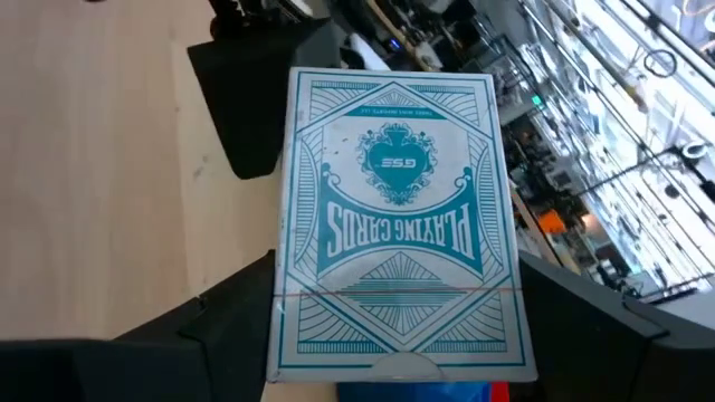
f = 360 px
The real-world width of the box is close to 64 mm.
The box lies at roughly 91 mm from the camera.
The overall length of the box works out to 90 mm.
